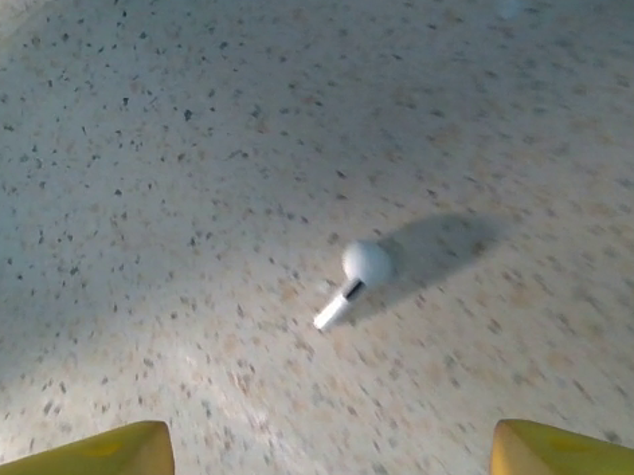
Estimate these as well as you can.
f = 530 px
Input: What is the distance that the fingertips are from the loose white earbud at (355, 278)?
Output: about 0.076 m
